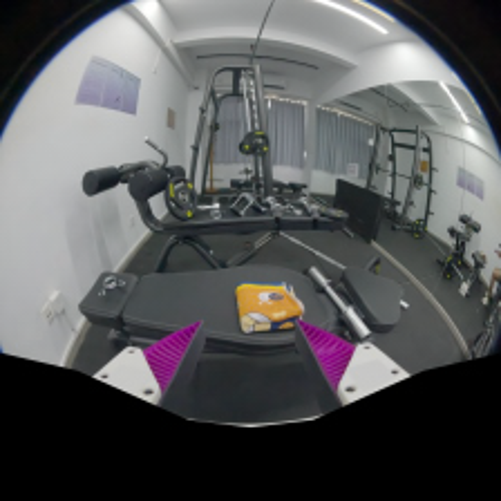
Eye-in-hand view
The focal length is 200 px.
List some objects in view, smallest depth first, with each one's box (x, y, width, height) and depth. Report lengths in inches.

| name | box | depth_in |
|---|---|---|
| black weight bench | [78, 266, 322, 87] | 21.9 |
| black weight plate | [166, 179, 31, 42] | 40.8 |
| black flat panel | [333, 179, 49, 65] | 96.1 |
| gray curtain | [215, 98, 89, 70] | 160.2 |
| gray curtain | [315, 110, 61, 69] | 169.0 |

